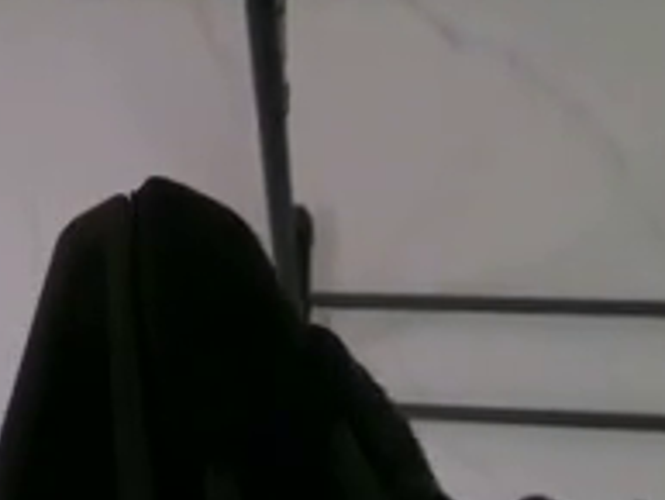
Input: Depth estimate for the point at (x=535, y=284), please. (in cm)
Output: 147.5
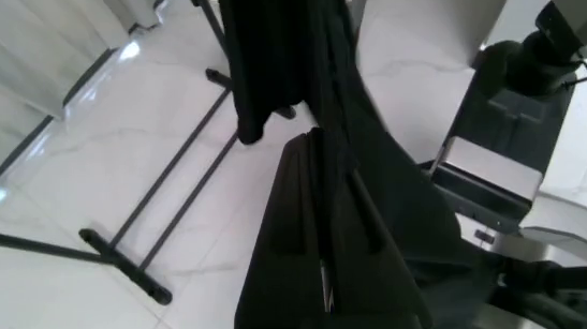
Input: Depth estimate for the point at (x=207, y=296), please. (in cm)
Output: 103.7
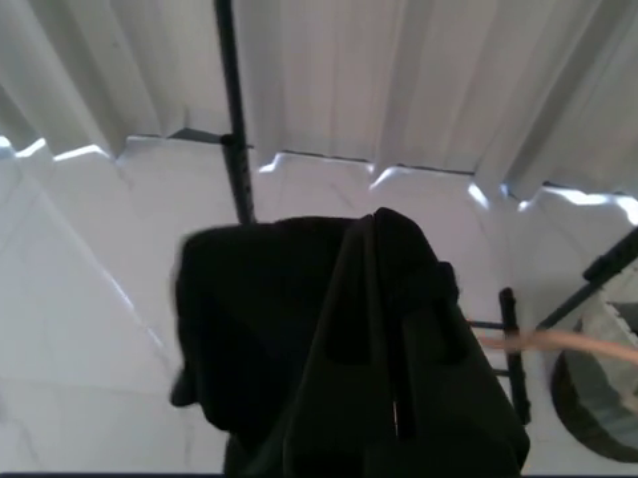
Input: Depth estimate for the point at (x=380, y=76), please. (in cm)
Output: 133.4
